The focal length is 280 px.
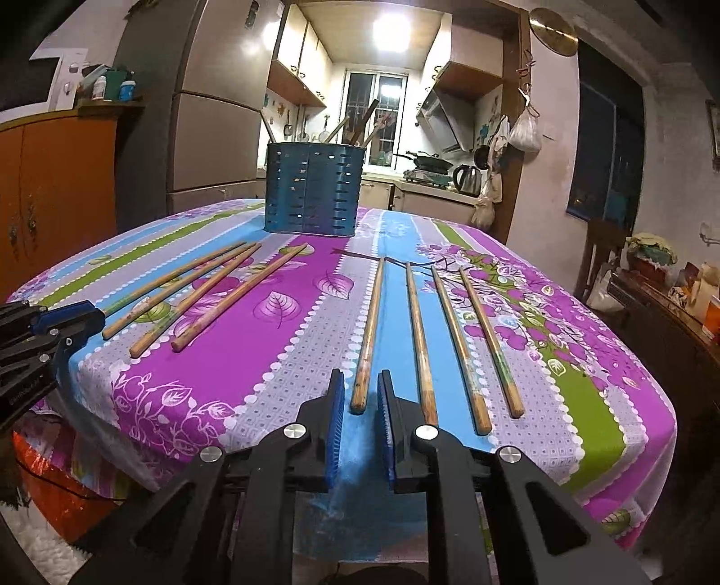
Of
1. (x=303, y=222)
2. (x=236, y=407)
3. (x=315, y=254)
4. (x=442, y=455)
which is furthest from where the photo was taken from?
(x=303, y=222)

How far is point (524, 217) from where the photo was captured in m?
1.24

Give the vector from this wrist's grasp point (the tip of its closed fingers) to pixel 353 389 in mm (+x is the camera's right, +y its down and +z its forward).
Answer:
(-4, 4, 4)

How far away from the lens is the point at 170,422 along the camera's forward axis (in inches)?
3.90

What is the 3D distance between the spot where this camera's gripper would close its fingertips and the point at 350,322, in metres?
0.07

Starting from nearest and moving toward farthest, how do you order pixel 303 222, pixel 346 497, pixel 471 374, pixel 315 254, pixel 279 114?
1. pixel 346 497
2. pixel 471 374
3. pixel 315 254
4. pixel 303 222
5. pixel 279 114

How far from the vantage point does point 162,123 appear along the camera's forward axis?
0.59 metres

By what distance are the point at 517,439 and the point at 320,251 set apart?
292 millimetres

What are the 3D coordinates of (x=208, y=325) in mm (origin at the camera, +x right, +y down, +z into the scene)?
(-101, 12, 167)

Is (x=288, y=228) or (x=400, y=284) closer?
(x=400, y=284)

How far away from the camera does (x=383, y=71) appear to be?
100.30 inches

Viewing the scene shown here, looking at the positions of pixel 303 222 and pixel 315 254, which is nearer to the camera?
pixel 315 254

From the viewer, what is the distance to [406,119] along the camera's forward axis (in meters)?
2.89

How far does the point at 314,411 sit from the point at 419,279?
21.8 cm

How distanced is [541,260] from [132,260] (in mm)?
1728

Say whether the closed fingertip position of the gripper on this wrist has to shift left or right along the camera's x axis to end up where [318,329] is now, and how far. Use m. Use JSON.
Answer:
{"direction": "left", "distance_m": 0.028}

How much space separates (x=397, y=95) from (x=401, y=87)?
12.1 cm

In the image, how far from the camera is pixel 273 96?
215.4 cm

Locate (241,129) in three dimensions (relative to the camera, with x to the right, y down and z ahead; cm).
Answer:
(-50.0, -75.8, 93.1)

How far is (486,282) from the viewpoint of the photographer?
0.31 metres

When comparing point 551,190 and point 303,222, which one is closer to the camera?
point 303,222

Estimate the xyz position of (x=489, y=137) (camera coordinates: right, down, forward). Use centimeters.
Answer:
(90.1, -117.3, 149.5)

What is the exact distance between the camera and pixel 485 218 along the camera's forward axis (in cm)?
134.6

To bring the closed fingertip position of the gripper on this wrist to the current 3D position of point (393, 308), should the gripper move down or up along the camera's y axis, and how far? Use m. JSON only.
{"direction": "up", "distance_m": 0.035}

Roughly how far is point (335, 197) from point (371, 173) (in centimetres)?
305.8

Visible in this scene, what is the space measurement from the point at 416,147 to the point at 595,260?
254.5 cm

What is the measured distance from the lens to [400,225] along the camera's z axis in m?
0.54
